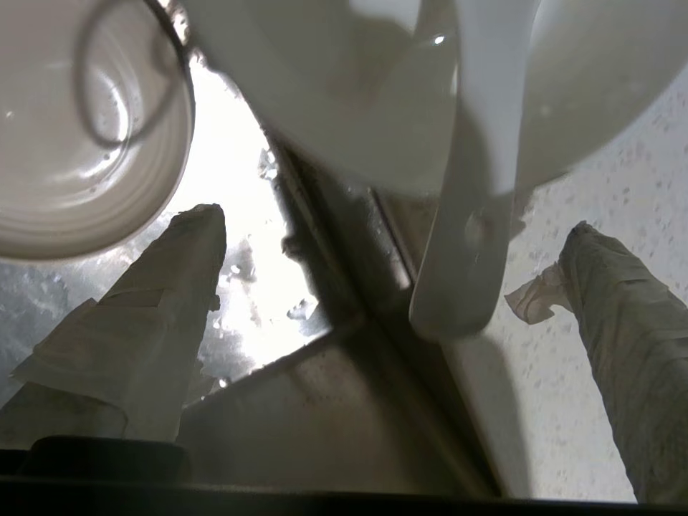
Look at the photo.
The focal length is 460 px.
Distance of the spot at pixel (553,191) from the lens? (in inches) Approximately 6.5 inches.
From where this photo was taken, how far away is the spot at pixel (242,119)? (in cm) Approximately 33.5 centimeters.
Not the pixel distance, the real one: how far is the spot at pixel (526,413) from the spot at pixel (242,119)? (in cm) Approximately 26.4 centimeters.
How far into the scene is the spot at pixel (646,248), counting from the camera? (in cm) Approximately 18.4 centimeters.
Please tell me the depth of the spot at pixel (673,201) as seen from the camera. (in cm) Approximately 17.8 centimeters.
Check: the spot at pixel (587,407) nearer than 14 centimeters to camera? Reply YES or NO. NO.
